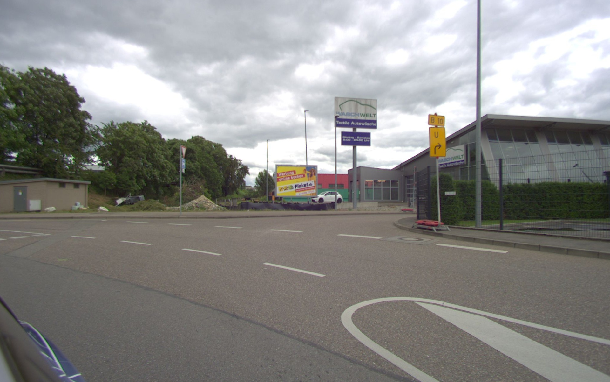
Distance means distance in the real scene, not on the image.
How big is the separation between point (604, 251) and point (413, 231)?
4871mm

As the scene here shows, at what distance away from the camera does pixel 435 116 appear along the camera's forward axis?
9.69m

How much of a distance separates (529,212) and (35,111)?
51373mm

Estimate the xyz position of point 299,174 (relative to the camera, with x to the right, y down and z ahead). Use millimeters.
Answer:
(-79, -1319, 28504)

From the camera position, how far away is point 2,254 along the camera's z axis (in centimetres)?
812

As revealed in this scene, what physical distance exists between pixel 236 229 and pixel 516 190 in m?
13.7

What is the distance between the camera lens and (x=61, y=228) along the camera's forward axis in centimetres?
1461

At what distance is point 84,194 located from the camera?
34.7 metres

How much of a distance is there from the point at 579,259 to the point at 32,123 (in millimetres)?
53979

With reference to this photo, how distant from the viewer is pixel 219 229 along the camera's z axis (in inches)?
490

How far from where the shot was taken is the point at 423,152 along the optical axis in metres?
44.2

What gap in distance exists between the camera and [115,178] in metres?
49.9

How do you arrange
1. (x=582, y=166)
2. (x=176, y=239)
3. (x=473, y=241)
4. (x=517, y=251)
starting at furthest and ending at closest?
(x=582, y=166) > (x=176, y=239) > (x=473, y=241) > (x=517, y=251)

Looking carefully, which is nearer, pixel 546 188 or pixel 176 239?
pixel 176 239

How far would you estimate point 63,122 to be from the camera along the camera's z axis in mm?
42670

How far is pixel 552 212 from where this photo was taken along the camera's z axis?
620 inches

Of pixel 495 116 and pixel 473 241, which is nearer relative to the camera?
pixel 473 241

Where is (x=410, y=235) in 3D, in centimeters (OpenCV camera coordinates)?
(329, 133, 945)

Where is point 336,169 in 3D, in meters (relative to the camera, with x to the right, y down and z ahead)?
(3.01, -1.66, 26.38)

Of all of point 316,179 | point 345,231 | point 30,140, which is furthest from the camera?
point 30,140

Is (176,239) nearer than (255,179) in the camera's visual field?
Yes

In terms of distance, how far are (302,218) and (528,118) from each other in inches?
1155

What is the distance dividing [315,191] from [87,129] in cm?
3506
